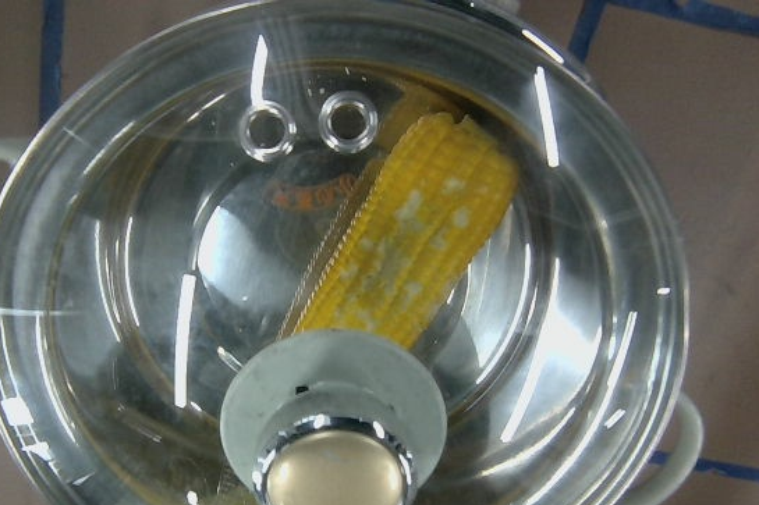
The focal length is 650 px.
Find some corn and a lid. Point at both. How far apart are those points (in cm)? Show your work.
Corn: pixel (387, 270), depth ≈ 25.4 cm
Lid: pixel (398, 173), depth ≈ 24.7 cm
Gap in the image plane ≈ 3.7 cm
Depth gap = 25.4 - 24.7 = 0.7 cm
Straight-line distance = √(gap in the image plane² + depth gap²) = √(3.7² + 0.7²) = 3.8 cm
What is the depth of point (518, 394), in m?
0.295
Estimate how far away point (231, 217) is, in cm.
31.0
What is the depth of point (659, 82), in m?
0.310
